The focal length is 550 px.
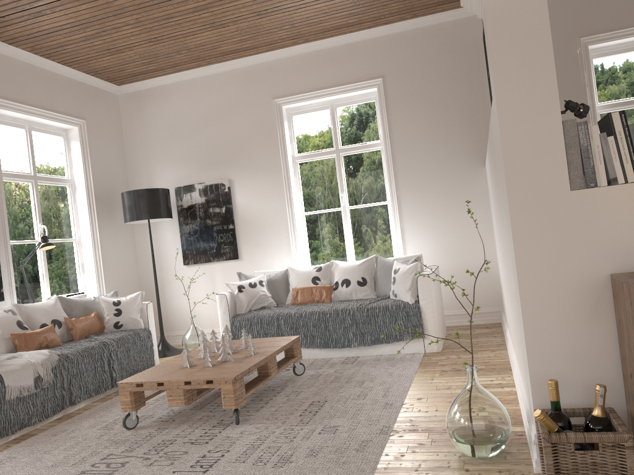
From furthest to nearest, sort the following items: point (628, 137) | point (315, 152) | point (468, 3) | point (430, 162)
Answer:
point (315, 152), point (430, 162), point (468, 3), point (628, 137)

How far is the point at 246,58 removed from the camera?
5993 mm

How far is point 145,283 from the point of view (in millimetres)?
6501

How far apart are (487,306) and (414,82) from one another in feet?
7.74

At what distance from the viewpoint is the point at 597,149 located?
6.85 feet

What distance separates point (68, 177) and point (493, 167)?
4532mm

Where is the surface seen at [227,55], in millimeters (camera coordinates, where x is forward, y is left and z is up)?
(5862, 955, 1947)

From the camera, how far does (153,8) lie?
4566mm

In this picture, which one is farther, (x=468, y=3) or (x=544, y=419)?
(x=468, y=3)

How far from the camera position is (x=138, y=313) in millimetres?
4876

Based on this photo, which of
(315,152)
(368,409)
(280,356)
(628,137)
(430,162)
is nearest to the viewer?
(628,137)

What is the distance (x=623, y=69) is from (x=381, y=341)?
3.48 metres

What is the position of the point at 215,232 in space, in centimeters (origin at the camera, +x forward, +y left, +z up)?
(619, 115, 5)

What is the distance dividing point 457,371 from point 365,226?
2.45 metres

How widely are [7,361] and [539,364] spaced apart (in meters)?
3.27

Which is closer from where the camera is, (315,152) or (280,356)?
(280,356)

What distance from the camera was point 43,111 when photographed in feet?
17.6

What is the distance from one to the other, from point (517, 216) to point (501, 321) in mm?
3440

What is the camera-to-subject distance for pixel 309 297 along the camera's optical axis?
5020 mm

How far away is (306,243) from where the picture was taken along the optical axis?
6.12 metres

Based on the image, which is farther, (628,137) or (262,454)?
(262,454)

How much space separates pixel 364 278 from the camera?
16.4 feet

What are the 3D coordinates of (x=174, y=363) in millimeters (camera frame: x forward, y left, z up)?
(3690, 955, -847)
